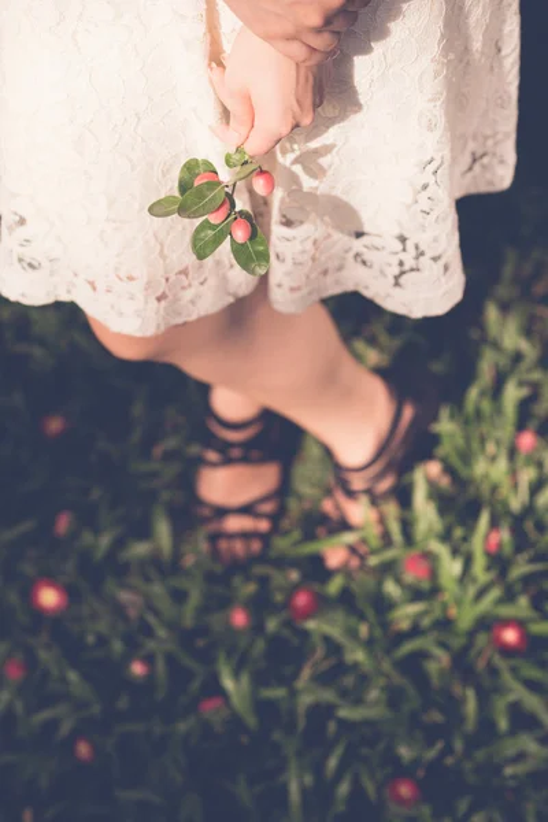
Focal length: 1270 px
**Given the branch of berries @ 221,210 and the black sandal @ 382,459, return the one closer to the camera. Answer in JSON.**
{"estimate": "branch of berries"}

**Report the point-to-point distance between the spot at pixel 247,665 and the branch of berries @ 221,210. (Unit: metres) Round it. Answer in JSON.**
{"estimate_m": 0.6}

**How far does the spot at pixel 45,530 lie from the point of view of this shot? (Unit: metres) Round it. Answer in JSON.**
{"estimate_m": 1.5}

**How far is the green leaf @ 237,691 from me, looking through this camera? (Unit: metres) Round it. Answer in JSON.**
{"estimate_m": 1.3}

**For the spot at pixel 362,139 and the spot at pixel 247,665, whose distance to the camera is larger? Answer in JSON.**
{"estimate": "spot at pixel 247,665"}

